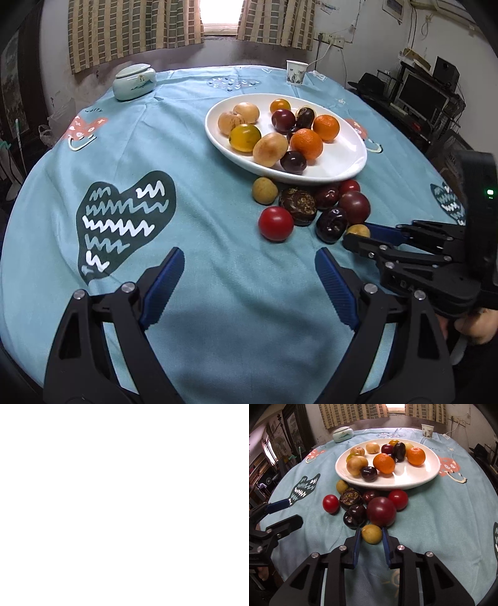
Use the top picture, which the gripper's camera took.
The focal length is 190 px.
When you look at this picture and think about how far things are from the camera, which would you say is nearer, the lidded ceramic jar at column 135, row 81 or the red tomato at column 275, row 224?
red tomato
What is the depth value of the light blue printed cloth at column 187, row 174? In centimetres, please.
22.9
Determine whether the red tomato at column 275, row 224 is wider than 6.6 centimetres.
No.
